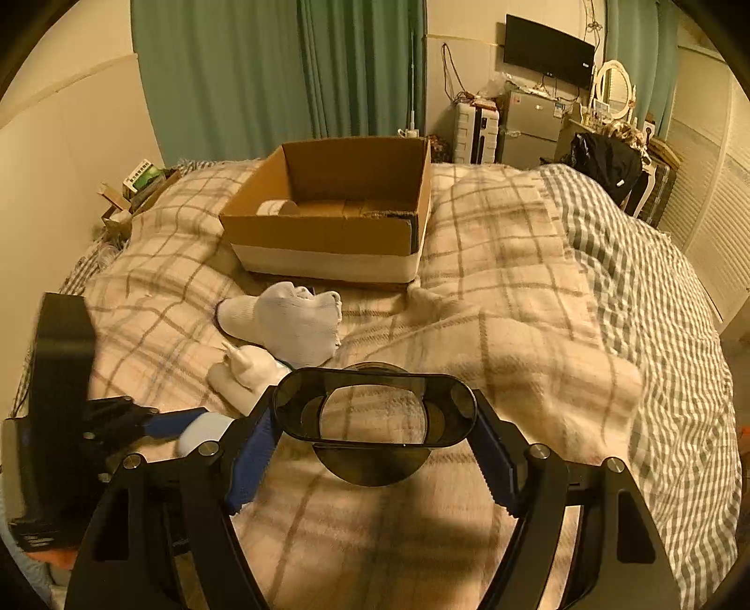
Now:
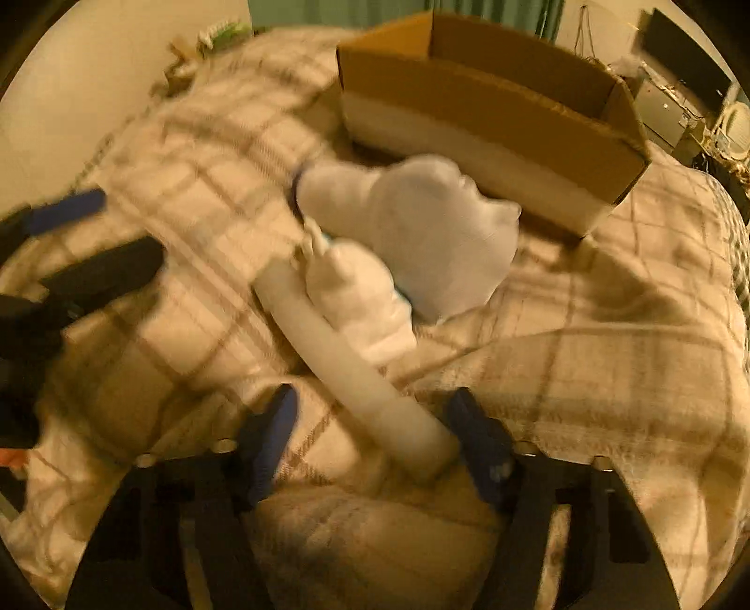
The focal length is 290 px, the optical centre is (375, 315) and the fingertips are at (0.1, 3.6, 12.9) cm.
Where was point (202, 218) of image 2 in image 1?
[171, 345]
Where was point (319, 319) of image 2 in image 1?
[243, 389]
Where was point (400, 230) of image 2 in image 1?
[269, 328]
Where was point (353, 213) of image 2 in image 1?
[247, 326]
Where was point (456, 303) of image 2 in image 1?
[314, 360]
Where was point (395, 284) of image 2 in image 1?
[277, 359]
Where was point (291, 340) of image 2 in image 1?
[233, 404]
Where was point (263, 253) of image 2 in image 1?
[208, 360]
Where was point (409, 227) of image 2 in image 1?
[272, 326]
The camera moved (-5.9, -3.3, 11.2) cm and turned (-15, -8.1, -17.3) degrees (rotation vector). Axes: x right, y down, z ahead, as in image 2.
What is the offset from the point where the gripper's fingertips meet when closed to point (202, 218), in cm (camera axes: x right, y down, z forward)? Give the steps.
Same point in image 1: (171, 345)
Lens distortion: too large to triangulate
Depth ≈ 13.1 cm
Right of the camera ≈ -9.4 cm
Down from the camera ≈ -5.2 cm
From the fingertips = (right, down, depth) - fingertips = (-9.4, -5.2, 13.1) - (0.1, 3.6, 12.9) = (-9.5, -8.8, 0.2) cm
Would closing now pinch that exact spot? no
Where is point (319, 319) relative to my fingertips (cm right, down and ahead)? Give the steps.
Same point in image 1: (243, 389)
Lens distortion: too large to triangulate
Depth ≈ 12.4 cm
Right of the camera = (x - centre x) * depth / focal length = (319 - 375) * 12.4 / 290 = -2.4 cm
Down from the camera = (y - centre y) * depth / focal length = (319 - 315) * 12.4 / 290 = 0.2 cm
From the fingertips = (right, down, depth) - fingertips = (-2.4, 0.2, 12.4) - (0.1, 3.6, 12.9) = (-2.5, -3.4, -0.5) cm
Would closing now pinch that exact spot? no
